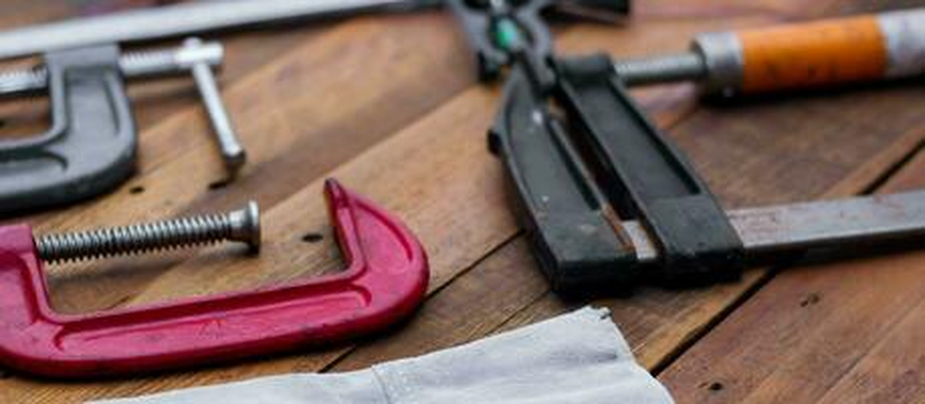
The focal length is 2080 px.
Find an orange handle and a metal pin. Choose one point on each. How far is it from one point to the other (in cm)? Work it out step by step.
Orange handle: pixel (812, 55), depth ≈ 90.3 cm
Metal pin: pixel (217, 112), depth ≈ 89.2 cm
Gap in the image plane ≈ 25.9 cm
Depth gap = 90.3 - 89.2 = 1.1 cm
Distance = √(gap in the image plane² + depth gap²) = √(25.9² + 1.1²) = 25.9 cm
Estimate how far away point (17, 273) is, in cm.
76.9
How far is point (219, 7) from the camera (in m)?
0.981
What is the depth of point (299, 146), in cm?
88.9
